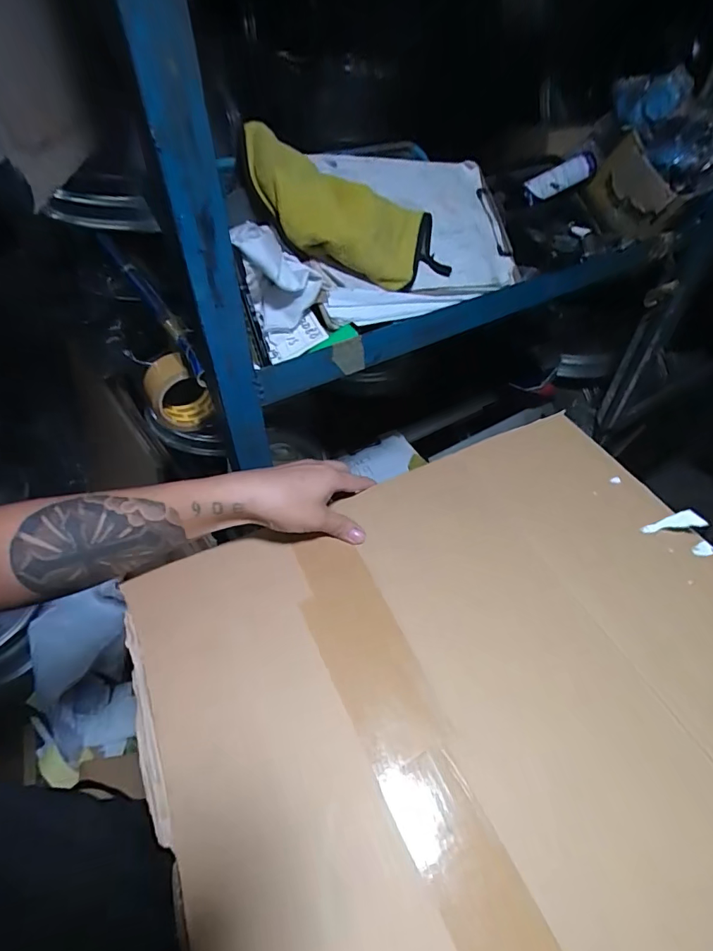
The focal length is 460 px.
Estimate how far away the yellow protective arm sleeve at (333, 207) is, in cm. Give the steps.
Endpoints: (243, 159), (450, 273)
True span ≈ 29.3 cm
Apparent span = √((450 − 243)² + (273 − 159)²) = 236 px
Distance from the camera = focal length × true span ÷ apparent span = 460 × 29.3 ÷ 236 = 57.1 cm
